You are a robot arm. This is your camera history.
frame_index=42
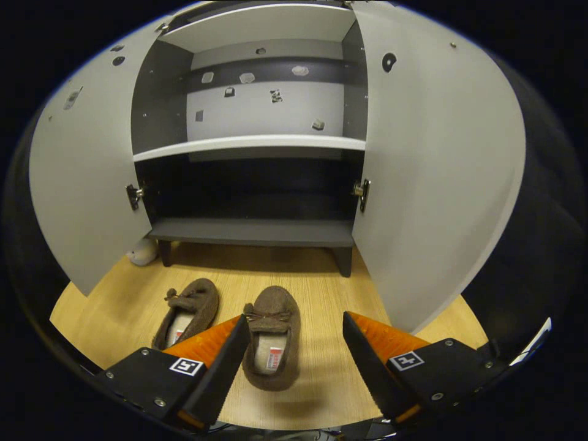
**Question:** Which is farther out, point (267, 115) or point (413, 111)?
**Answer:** point (267, 115)

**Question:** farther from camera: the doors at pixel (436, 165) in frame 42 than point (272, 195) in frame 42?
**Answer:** No.

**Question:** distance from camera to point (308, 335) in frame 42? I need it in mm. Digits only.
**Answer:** 337

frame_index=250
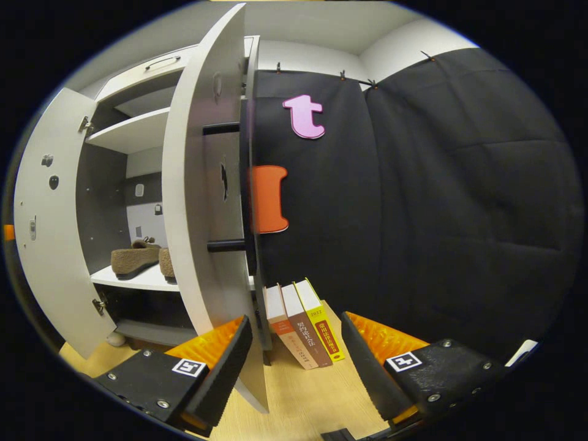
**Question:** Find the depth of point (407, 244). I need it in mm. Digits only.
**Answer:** 838

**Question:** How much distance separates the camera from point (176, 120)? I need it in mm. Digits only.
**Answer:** 88

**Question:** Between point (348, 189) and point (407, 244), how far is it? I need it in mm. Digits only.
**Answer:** 426

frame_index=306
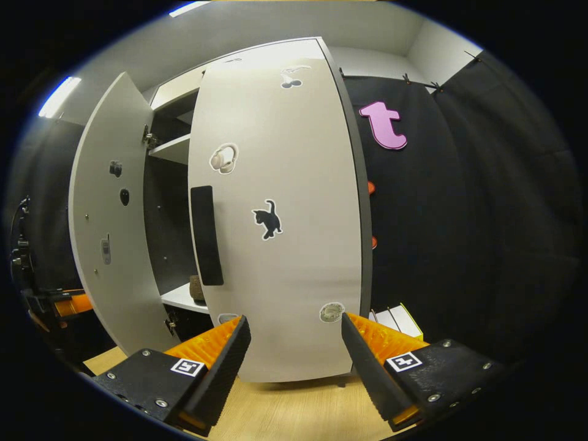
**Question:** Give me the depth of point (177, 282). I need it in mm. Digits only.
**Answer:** 534

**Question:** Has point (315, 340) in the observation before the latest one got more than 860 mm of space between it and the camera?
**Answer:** No.

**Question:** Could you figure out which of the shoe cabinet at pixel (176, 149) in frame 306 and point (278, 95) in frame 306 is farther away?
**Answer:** shoe cabinet at pixel (176, 149) in frame 306

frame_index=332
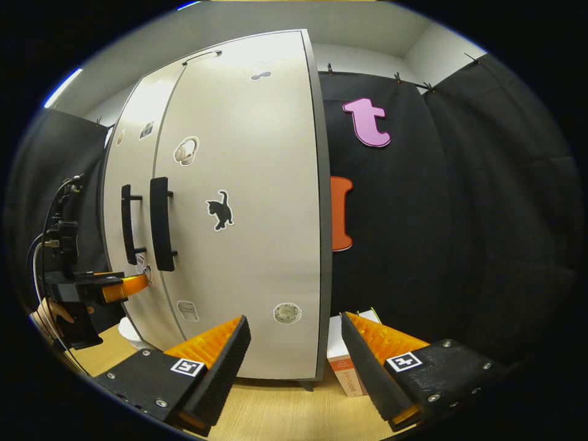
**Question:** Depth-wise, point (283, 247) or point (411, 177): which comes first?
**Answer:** point (283, 247)

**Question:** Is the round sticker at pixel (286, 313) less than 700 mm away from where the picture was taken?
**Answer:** Yes.

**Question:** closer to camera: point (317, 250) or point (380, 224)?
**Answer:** point (317, 250)

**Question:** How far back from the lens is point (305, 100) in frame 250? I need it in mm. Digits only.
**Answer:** 878

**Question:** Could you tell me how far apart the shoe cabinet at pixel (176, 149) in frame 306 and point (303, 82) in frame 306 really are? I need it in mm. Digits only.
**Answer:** 411

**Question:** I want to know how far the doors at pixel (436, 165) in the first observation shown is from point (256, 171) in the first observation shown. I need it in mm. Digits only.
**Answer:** 567

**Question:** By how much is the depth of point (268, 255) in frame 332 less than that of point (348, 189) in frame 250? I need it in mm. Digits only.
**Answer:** 618

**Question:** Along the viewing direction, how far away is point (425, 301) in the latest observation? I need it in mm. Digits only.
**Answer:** 714

